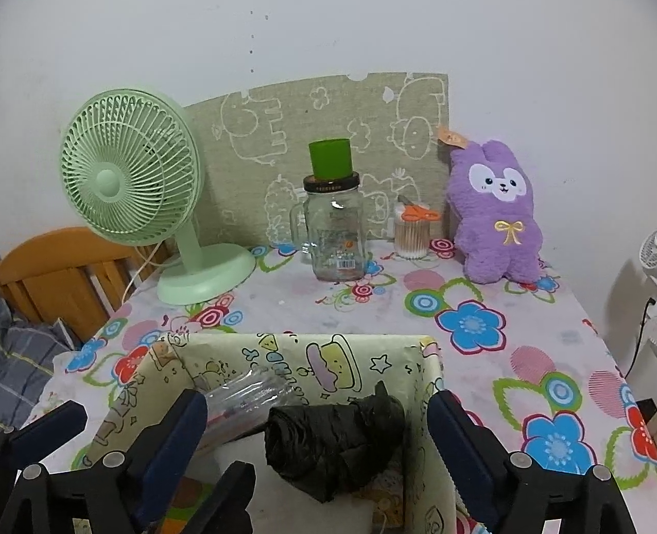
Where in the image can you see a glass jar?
(334, 234)

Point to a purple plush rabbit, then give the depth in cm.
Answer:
(499, 224), 37.4 cm

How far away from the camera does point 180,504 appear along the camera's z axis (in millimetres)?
142

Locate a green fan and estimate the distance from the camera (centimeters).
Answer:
[134, 188], 30.7 centimeters

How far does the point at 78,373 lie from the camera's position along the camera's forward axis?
0.31 m

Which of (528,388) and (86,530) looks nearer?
(86,530)

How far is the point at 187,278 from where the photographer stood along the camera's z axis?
459mm

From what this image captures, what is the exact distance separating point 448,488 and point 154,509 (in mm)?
107

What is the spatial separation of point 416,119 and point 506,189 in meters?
0.17

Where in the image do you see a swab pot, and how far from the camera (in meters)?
(412, 239), 0.458 meters

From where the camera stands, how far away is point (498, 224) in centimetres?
37.4

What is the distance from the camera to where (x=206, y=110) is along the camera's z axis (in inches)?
18.52

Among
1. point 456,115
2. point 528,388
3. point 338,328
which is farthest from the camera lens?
point 456,115

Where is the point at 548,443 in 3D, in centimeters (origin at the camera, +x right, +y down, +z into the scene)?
(18.4, 13.5, 18.4)

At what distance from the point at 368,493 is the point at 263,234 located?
0.49 meters

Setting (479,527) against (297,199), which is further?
(297,199)

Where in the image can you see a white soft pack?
(309, 523)

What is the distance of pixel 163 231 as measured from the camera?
0.37 meters

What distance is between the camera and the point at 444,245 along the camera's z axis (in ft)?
1.66

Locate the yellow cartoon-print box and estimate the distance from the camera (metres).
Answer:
(319, 363), 0.196 metres

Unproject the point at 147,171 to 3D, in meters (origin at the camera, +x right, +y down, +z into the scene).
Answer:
(-0.201, -0.114, 0.305)

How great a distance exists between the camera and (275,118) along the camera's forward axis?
472mm

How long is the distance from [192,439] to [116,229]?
0.36 meters
